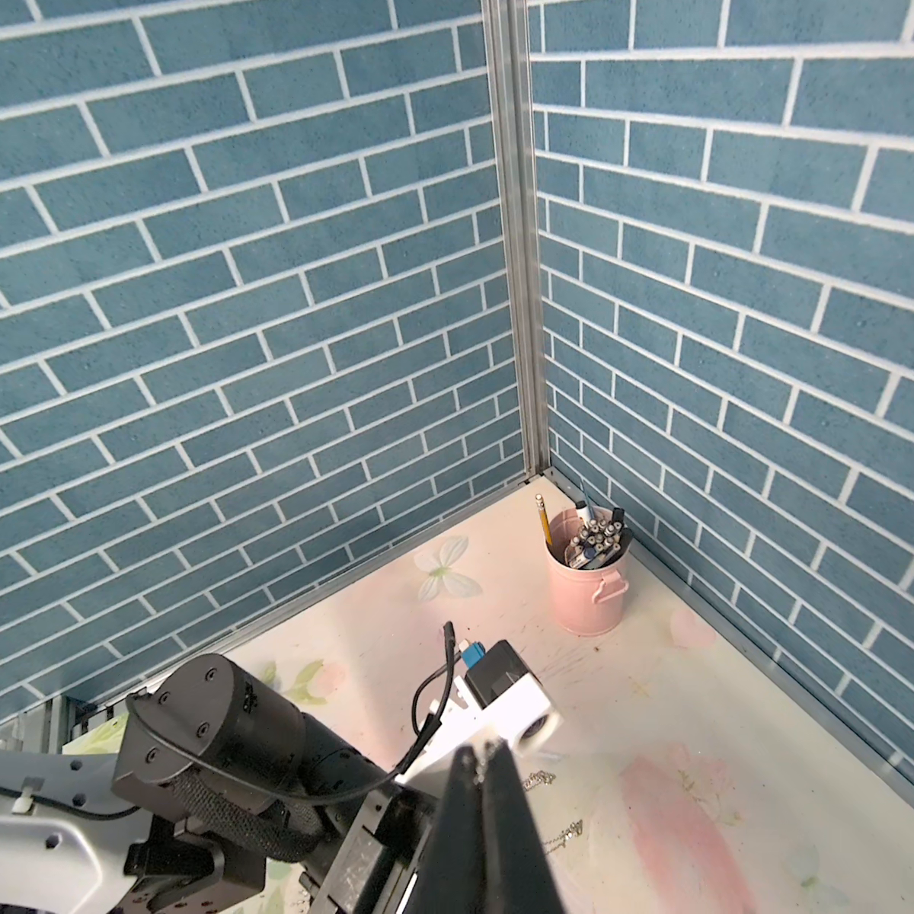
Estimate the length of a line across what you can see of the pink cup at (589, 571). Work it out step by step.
Real span: about 7.4 cm
Endpoints: (550, 576), (619, 568)
Span in the image = sqrt((619 - 550)^2 + (576 - 568)^2) = 69 px
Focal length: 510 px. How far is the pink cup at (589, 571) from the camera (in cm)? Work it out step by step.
Distance from the camera = focal length * real span / span in the image = 510 * 7.4 / 69 = 54.7 cm
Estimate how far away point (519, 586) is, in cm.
68.3
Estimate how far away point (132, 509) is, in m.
0.581
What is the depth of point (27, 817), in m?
0.228
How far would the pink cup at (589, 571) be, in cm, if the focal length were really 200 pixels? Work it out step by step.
Distance from the camera = focal length * real span / span in the image = 200 * 7.4 / 69 = 21.4 cm
